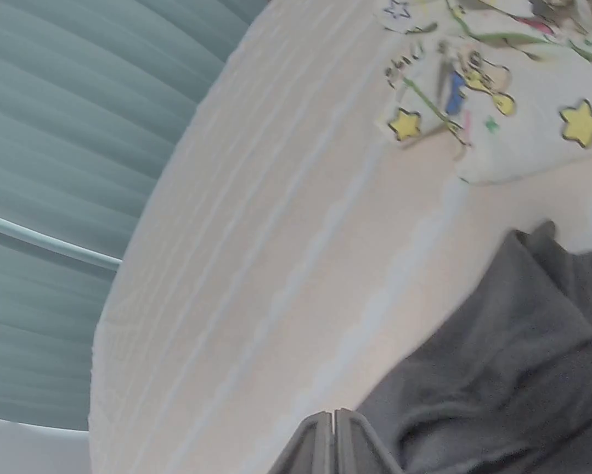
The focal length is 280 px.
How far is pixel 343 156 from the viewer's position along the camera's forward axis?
0.237 meters

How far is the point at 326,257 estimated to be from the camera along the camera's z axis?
0.209 metres

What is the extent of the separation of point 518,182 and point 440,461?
14.2cm

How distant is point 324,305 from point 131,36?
1.332m

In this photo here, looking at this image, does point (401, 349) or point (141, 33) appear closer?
point (401, 349)

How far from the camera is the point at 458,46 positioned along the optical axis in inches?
5.00

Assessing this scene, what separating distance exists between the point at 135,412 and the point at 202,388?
0.926 feet

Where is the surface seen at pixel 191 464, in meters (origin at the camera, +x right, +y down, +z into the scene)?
(-0.122, 0.244, 0.247)

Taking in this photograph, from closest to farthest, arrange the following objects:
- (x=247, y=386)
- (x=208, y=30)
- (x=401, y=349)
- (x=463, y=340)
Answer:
1. (x=463, y=340)
2. (x=401, y=349)
3. (x=247, y=386)
4. (x=208, y=30)

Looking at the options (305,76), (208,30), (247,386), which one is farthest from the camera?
(208,30)

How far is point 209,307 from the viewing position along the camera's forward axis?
32.2cm

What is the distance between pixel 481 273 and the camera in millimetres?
122

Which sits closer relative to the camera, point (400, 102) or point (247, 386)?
point (400, 102)

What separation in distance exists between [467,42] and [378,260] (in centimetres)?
14.1

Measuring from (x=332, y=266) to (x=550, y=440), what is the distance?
162 mm

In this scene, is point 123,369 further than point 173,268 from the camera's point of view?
Yes

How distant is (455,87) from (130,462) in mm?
678

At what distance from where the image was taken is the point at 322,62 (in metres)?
0.343

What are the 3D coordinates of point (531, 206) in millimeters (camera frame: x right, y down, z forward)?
(116, -18, 114)

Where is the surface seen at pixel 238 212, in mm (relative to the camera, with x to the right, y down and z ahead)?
(-70, -31, 352)

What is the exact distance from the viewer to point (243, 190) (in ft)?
1.183

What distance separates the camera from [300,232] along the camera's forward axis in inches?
9.56

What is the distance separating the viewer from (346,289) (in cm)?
18.4
